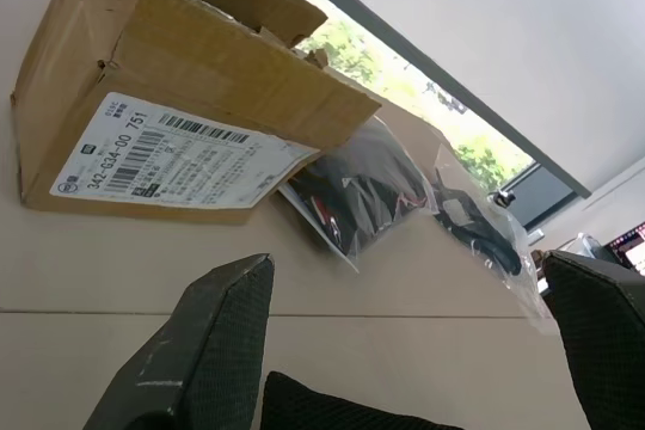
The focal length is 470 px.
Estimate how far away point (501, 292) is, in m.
0.594
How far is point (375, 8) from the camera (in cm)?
77.2
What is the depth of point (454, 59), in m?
0.909
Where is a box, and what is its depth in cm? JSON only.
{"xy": [163, 123], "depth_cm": 21.3}
